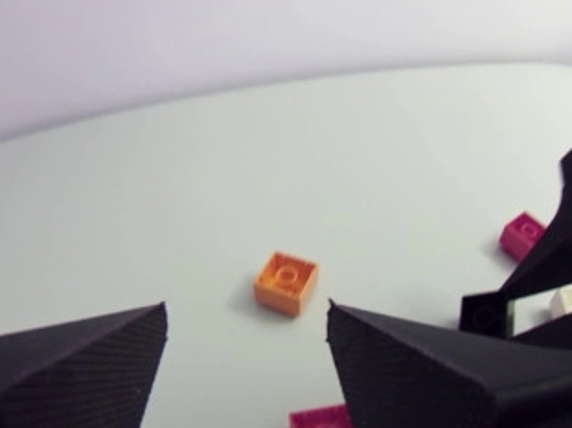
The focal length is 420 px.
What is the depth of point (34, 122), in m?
0.524
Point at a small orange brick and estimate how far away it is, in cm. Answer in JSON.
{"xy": [286, 280], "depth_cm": 26.8}
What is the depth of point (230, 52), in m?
0.528
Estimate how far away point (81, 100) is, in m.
0.522
